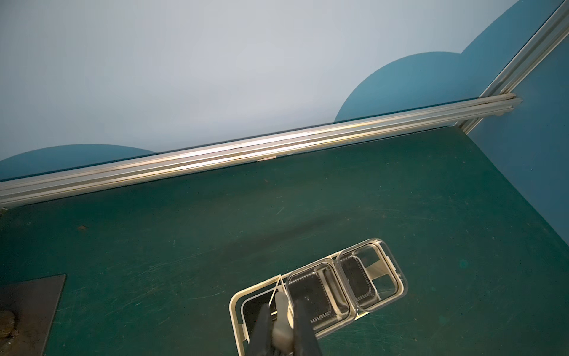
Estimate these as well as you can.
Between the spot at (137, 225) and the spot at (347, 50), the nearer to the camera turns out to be the spot at (347, 50).
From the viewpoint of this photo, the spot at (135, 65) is 27.8 cm away.
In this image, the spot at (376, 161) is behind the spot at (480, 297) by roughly 13.4 cm.
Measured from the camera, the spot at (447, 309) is 34.1 cm away.
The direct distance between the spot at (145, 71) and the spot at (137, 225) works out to 26.6 cm.
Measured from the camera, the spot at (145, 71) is 28.7 cm away.
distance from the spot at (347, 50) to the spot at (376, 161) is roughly 24.7 cm
